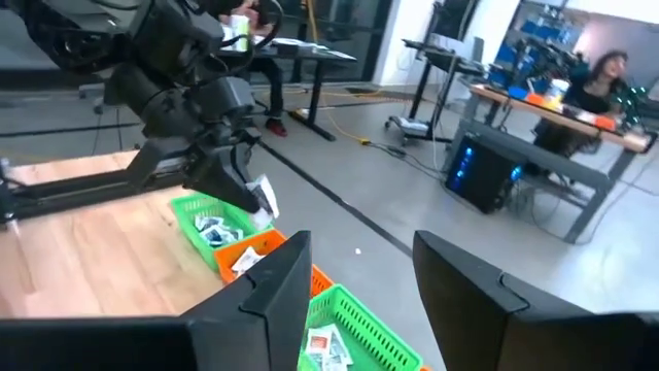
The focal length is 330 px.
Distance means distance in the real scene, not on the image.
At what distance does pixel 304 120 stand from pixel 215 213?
3.022 m

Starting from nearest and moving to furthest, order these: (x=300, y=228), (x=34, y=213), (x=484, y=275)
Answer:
1. (x=484, y=275)
2. (x=34, y=213)
3. (x=300, y=228)

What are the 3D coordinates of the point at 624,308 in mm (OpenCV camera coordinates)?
(1748, 747, 2003)

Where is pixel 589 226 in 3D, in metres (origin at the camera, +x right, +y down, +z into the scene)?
(2.176, 0.350, 2.835)

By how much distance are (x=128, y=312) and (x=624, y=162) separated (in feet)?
9.712

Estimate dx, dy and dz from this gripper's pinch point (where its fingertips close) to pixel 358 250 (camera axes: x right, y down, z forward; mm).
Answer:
(125, 366, 1856)

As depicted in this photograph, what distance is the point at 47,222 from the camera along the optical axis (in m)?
0.540

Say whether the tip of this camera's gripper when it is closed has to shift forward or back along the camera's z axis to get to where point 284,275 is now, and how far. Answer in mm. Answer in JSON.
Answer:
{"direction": "back", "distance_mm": 36}

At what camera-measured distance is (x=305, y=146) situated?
3.082 meters

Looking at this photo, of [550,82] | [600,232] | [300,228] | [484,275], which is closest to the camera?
[484,275]

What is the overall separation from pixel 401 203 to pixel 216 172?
2.292 meters

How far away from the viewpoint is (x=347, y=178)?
271.4 cm

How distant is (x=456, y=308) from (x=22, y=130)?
3.251 metres

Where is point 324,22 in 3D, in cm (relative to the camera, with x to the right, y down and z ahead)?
(-15.7, -231.9, 472.6)

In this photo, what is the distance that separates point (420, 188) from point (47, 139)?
283.0 cm

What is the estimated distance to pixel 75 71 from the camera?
0.330 m

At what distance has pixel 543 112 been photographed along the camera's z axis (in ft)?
8.128

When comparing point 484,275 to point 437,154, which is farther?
point 437,154

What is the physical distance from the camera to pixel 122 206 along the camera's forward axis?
608 mm

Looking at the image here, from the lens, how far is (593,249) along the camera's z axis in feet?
8.306

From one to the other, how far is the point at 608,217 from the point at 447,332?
3883mm

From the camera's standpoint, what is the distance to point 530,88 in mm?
2750

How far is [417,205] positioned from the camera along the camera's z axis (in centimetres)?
258.5

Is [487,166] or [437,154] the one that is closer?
[487,166]

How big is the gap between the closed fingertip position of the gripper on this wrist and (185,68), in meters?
0.310

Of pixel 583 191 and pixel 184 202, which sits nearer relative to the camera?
pixel 184 202

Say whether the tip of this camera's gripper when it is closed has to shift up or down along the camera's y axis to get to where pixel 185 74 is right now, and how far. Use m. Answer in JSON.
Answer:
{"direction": "up", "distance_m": 0.131}
